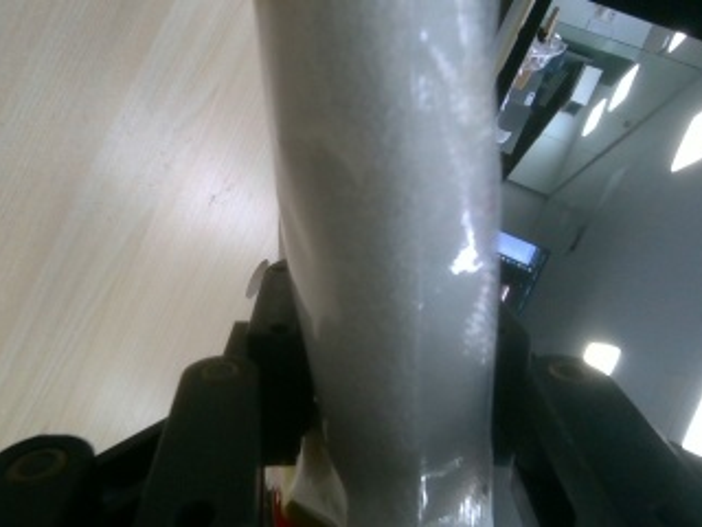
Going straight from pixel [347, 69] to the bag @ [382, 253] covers 2.5 cm.
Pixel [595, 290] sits 379.5 cm from the camera.
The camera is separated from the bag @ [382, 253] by 6.7 cm.
